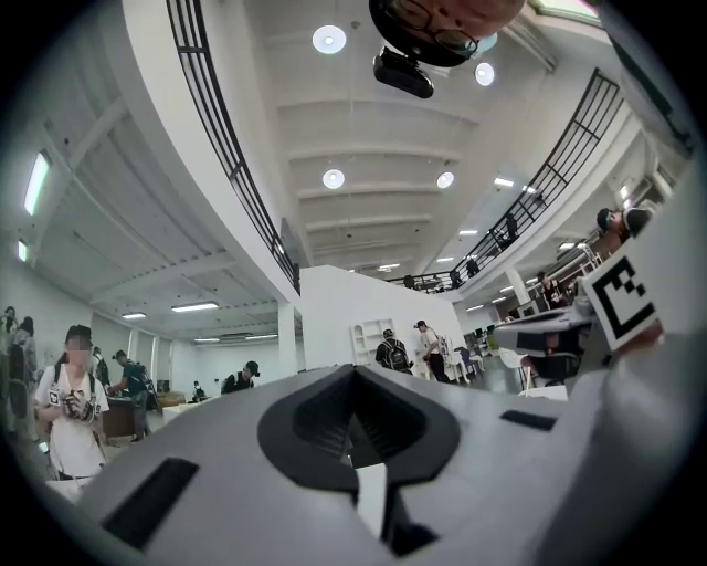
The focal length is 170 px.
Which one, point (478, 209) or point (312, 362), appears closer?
point (312, 362)

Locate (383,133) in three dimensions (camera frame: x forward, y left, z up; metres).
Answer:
(4.045, -0.920, 4.549)

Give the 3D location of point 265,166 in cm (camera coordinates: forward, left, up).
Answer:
(311.5, 200.9, 266.3)

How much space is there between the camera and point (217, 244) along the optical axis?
1.828m

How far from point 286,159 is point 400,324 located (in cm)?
576.6

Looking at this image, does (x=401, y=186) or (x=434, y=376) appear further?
(x=401, y=186)

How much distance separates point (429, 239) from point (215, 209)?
9.238 meters

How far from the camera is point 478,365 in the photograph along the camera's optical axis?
3612mm

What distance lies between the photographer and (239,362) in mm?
5535

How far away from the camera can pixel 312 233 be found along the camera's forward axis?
725.1cm

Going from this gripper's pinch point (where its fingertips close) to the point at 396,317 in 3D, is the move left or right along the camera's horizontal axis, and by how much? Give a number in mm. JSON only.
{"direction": "right", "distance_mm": 1079}

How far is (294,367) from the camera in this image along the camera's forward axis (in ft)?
9.065

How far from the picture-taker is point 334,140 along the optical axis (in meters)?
4.082

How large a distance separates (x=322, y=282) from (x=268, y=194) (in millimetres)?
2661

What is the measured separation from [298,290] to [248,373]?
2.566m

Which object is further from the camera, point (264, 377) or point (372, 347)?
point (264, 377)

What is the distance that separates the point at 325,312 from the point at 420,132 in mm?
6265

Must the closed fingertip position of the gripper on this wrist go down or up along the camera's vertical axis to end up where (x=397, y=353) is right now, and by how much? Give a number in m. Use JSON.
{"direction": "down", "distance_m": 1.237}

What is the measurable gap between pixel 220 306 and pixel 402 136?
718.6 cm

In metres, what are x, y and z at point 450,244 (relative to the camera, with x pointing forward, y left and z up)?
(8.541, -5.431, 2.128)

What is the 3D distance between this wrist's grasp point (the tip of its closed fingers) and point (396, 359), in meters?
3.076

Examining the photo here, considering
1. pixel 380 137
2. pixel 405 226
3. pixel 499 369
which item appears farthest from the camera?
pixel 405 226

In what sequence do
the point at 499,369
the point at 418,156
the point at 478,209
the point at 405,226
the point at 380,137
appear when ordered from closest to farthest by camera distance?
the point at 499,369, the point at 380,137, the point at 418,156, the point at 478,209, the point at 405,226

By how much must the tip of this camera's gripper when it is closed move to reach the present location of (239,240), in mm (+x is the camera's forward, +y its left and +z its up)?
(1473, 1249, 512)

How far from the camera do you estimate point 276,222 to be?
12.971ft

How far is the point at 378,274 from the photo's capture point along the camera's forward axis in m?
10.585

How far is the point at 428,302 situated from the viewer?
4.475 metres
